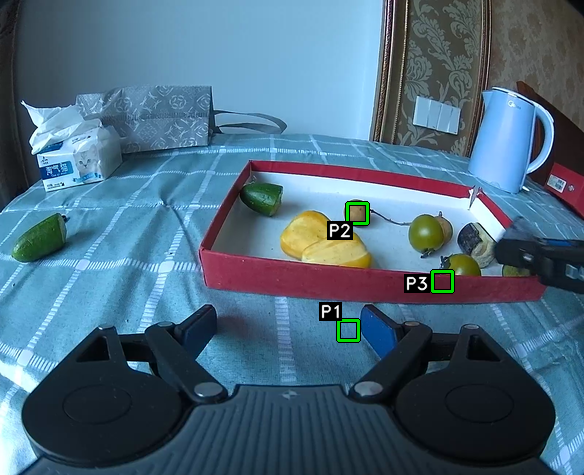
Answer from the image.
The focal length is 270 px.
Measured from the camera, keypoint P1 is 16.6 cm away.
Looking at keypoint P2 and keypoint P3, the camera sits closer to keypoint P3.
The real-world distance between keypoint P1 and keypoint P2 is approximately 12.5 cm.
